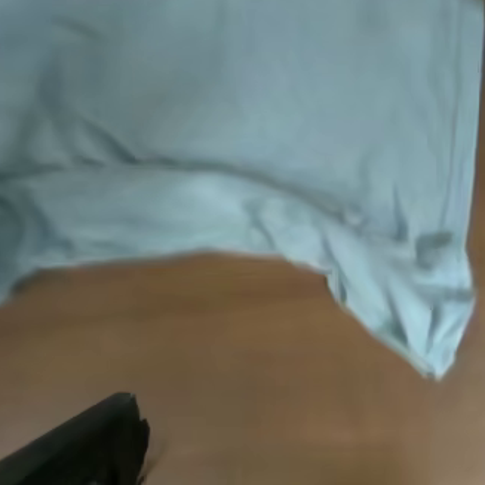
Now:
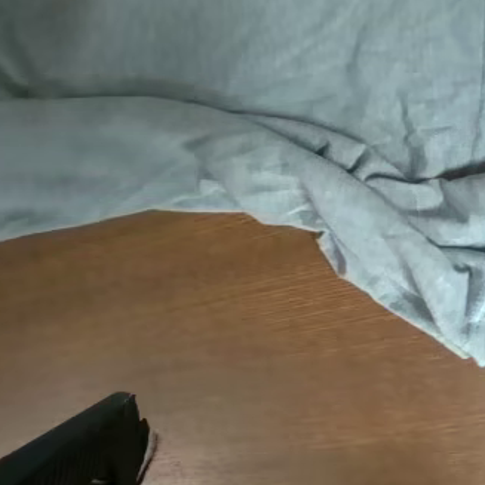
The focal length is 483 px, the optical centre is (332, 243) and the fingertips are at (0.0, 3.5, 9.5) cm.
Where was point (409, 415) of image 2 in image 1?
[380, 416]
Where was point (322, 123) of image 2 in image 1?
[340, 199]
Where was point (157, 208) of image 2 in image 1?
[214, 246]
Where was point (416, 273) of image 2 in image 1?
[397, 304]
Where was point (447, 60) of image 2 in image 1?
[426, 168]
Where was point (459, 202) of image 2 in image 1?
[428, 258]
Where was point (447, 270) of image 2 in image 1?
[418, 303]
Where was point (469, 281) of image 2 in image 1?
[433, 312]
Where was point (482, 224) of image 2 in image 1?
[443, 274]
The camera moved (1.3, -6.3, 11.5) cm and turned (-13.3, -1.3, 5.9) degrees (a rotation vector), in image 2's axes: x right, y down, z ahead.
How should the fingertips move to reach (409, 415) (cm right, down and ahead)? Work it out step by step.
Match in image 1: (380, 416)
Lens distortion: small
Corrected for the turn = (380, 416) rotated by (13.3, 1.3, -5.9) degrees = (399, 292)
Parallax in y = 292 - 415 = -123 px
Pixels from centre = 292 - 243 = 49 px
Depth = (focal length * move down - pixels from centre * move ahead) / parallax = (483 * (-6.3) - 49 * 11.5) / (-123) = (-3042.9 - 563.5) / (-123) = -3606.4 / (-123) = 29.3 cm
Right of the camera = (x - centre x) * depth / focal length = (409 - 332) * 29.3 / 483 = 4.7 cm
Down from the camera = (y - centre y) * depth / focal length = (415 - 243) * 29.3 / 483 = 10.4 cm
Offset = (right, down, depth) - fingertips = (4.7, 10.4, 29.3) - (0.0, 3.5, 9.5) = (4.7, 6.9, 19.8) cm
Would closing now pinch that exact spot? no
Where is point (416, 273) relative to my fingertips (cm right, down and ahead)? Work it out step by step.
Match in image 1: (397, 304)
Lens distortion: small
Corrected for the turn = (397, 304) rotated by (13.3, 1.3, -5.9) degrees = (408, 184)
Parallax in y = 184 - 273 = -89 px
Pixels from centre = 184 - 243 = -59 px
Depth = (focal length * move down - pixels from centre * move ahead) / parallax = (483 * (-6.3) - (-59) * 11.5) / (-89) = (-3042.9 - (-678.5)) / (-89) = -2364.4 / (-89) = 26.6 cm
Right of the camera = (x - centre x) * depth / focal length = (416 - 332) * 26.6 / 483 = 4.6 cm
Down from the camera = (y - centre y) * depth / focal length = (273 - 243) * 26.6 / 483 = 1.7 cm
Offset = (right, down, depth) - fingertips = (4.6, 1.7, 26.6) - (0.0, 3.5, 9.5) = (4.6, -1.8, 17.1) cm
Would closing now pinch that exact spot? no
